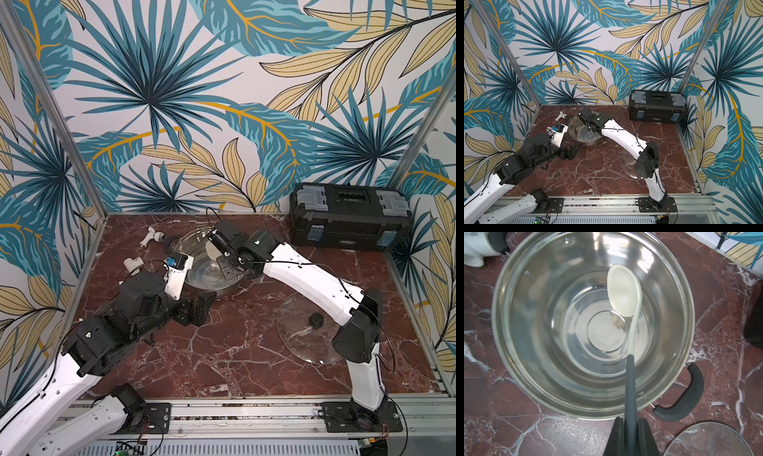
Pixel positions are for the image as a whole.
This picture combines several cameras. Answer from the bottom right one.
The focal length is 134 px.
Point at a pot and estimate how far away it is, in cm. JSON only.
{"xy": [518, 335], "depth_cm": 17.9}
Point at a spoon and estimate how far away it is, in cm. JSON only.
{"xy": [623, 291], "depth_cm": 21.9}
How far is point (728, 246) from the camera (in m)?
0.363
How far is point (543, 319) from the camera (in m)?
0.227
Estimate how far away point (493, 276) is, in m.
0.271
